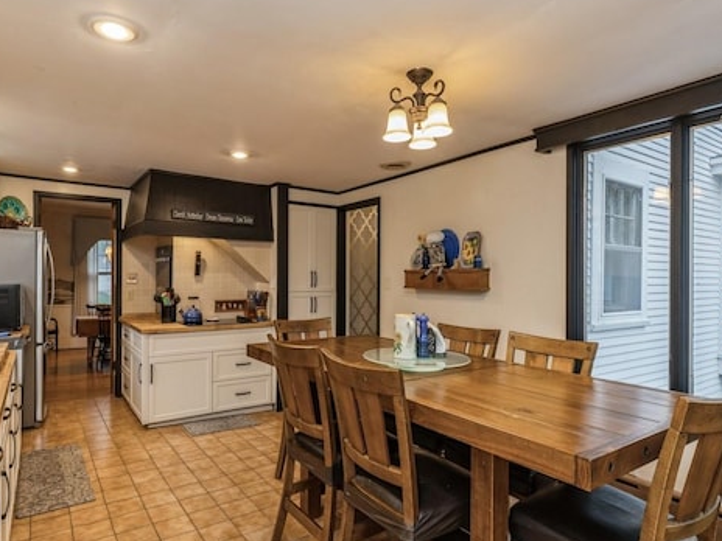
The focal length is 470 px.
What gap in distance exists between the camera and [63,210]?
7.30m

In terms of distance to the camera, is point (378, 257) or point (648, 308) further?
point (378, 257)

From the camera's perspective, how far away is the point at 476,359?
2.56 m

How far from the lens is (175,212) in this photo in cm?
424

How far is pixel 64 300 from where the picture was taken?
310 inches

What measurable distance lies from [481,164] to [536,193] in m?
0.55

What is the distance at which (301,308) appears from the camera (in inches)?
198

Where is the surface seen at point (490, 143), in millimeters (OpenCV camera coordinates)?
(955, -943, 3542)

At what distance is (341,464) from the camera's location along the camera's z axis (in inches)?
78.5

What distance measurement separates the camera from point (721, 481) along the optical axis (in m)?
1.44

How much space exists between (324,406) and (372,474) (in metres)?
0.33

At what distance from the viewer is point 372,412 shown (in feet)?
5.32

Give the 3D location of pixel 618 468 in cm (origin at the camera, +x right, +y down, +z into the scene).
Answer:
(67, 52, 127)

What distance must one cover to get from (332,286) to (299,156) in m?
1.86

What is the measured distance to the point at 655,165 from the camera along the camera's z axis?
9.70 feet

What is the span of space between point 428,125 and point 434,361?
1.15 meters

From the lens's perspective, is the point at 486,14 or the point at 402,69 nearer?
the point at 486,14

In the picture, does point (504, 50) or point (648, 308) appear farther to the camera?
point (648, 308)

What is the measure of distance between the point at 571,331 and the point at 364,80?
2.05m

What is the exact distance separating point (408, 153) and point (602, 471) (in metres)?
2.95

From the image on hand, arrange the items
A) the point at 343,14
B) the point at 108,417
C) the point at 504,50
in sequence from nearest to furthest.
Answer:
the point at 343,14, the point at 504,50, the point at 108,417

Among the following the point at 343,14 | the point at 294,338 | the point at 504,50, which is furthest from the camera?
the point at 294,338

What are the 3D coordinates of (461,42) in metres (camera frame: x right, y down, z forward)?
(0.42, -0.98, 2.03)
